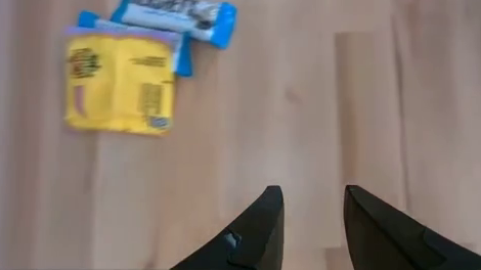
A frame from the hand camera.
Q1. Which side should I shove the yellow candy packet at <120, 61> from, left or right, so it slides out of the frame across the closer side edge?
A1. right

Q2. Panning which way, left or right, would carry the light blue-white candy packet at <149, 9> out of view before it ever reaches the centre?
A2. right

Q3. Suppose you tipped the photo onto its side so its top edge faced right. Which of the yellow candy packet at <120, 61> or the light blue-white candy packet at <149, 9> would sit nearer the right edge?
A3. the light blue-white candy packet

